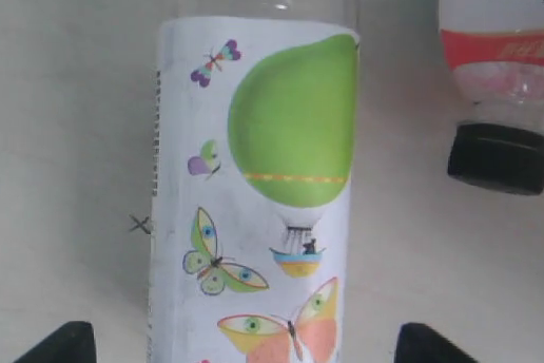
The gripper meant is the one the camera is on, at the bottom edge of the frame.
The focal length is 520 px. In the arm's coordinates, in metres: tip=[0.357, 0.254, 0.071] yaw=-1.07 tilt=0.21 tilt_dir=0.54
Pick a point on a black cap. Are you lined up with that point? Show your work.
Black cap: at (494, 156)
Spot straight below the gripper: (248, 324)
Offset right in the picture ≈ 0.076 m
Offset up in the picture ≈ 0.046 m
Picture right, in the arm's axes = (cos(yaw), sin(yaw)) = (cos(-1.07), sin(-1.07)) = (0.480, -0.877)
Picture up, in the arm's axes = (-sin(yaw), cos(yaw)) = (0.877, 0.480)
Move = offset right × picture right + offset up × picture up = 0.076 × (0.480, -0.877) + 0.046 × (0.877, 0.480) = (0.077, -0.045) m
Target = tip + move = (0.357, 0.254) + (0.077, -0.045) = (0.434, 0.209) m
Length of the move = √(0.077² + (-0.045)²) = 0.089 m
Lined up (within 0.02 m)? 0.089 ≥ 0.02, so no
